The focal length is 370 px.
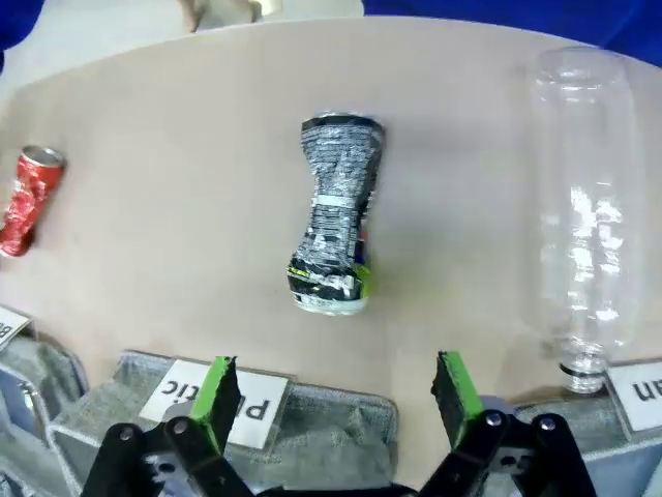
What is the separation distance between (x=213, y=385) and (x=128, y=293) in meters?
0.259

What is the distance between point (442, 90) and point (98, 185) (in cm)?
32.4

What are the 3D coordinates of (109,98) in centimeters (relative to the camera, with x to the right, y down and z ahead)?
(-22.0, -15.4, 30.1)

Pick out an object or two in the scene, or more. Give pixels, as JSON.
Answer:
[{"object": "clear plastic bottle", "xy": [579, 207]}]

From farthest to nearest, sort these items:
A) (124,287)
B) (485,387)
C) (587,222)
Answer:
(124,287) > (485,387) > (587,222)

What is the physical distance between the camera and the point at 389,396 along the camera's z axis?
11.53 inches

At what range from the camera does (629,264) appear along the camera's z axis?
0.794 feet

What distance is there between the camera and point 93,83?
0.301 meters

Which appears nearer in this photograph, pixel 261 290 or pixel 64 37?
pixel 261 290

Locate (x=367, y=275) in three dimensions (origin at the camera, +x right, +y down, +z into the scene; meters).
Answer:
(0.025, 0.014, 0.254)

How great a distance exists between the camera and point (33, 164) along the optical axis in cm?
27.6

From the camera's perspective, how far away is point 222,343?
1.026 ft

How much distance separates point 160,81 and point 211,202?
0.128 metres

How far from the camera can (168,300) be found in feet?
1.039

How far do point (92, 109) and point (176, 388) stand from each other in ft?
0.937

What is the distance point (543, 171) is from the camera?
0.248 metres

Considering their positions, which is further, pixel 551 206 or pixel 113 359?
pixel 113 359

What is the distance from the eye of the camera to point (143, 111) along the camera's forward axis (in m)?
0.296
